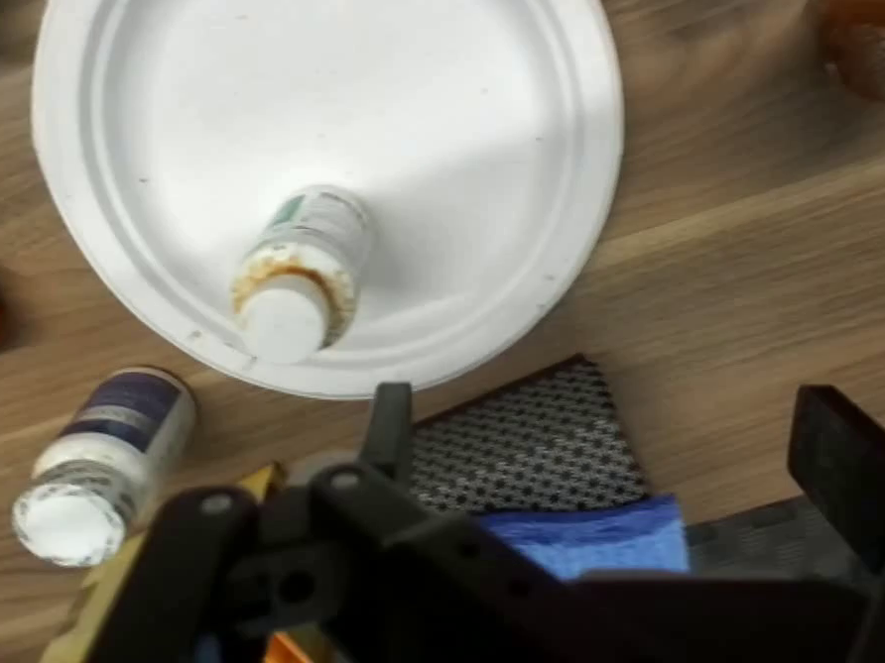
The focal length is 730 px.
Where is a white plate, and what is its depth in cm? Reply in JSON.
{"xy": [396, 74], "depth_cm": 28.4}
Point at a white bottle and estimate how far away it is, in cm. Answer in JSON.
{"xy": [294, 287], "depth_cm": 22.0}
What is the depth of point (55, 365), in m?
0.332
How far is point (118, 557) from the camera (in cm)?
36.0
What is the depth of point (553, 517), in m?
0.297
